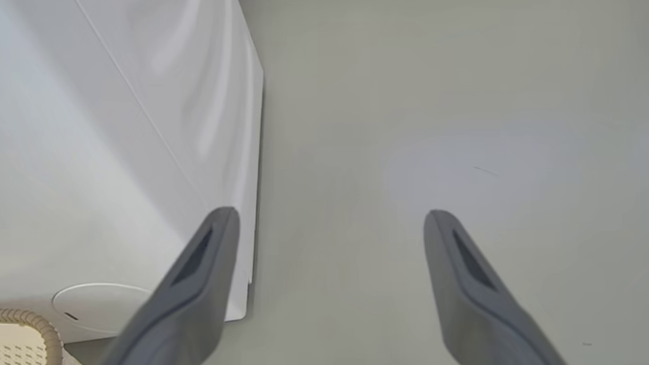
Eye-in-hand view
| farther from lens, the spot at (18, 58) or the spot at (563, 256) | the spot at (563, 256) |
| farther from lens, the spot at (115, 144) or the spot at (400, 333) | the spot at (400, 333) |
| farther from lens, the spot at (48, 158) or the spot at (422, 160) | the spot at (422, 160) |
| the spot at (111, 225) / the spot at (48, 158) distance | 7.1 centimetres |
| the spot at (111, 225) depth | 32.4 centimetres |
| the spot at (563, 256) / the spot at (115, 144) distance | 39.7 centimetres |
